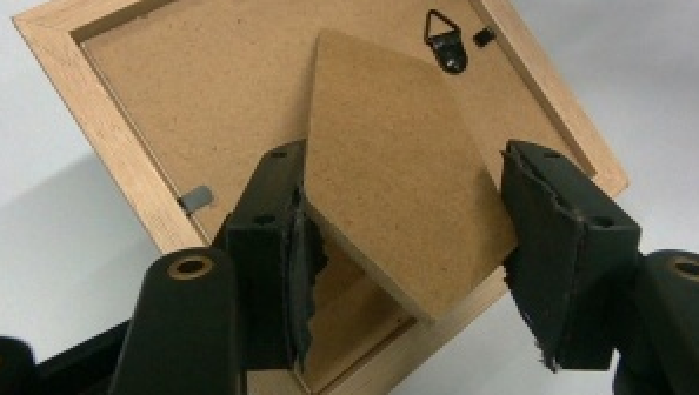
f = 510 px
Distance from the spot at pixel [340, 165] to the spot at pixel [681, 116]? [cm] Roughly 17.1 cm
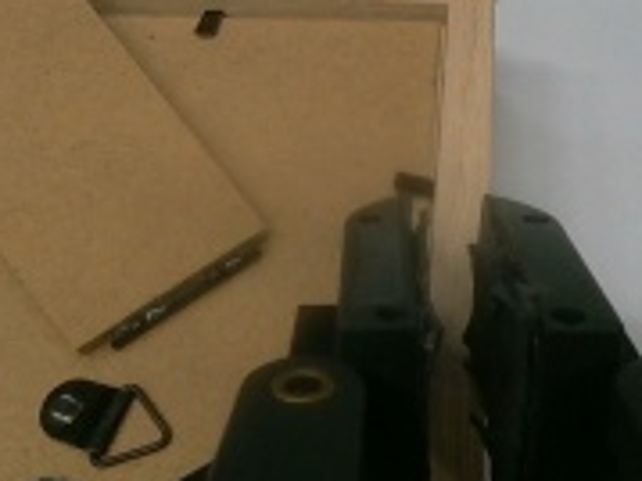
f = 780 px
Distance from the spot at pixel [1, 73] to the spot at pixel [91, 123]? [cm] Roughly 2.5 cm
